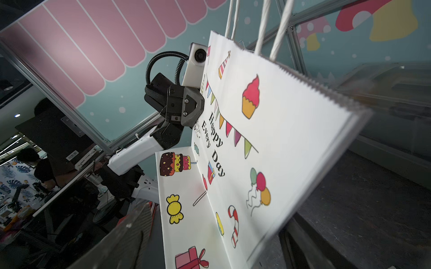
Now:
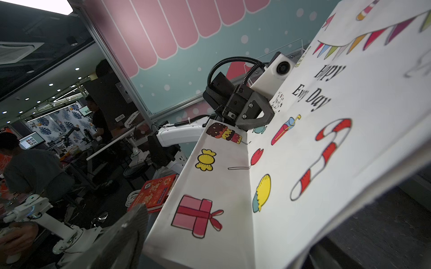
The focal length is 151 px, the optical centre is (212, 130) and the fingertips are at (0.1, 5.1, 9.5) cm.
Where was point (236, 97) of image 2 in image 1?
[171, 99]
